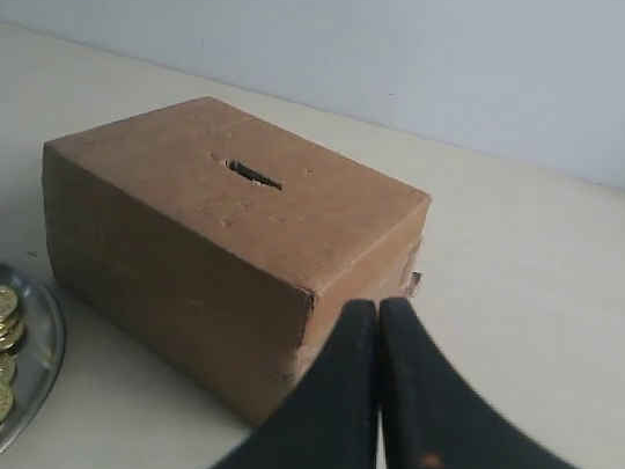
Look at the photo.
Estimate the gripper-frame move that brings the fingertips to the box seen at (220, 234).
Left 7.3 cm, down 5.0 cm, forward 15.7 cm.
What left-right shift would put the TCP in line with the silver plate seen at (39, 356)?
Left 18.4 cm.
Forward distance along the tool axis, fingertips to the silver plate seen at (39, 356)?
17.0 cm.
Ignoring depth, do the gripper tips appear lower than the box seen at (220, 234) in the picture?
Yes.
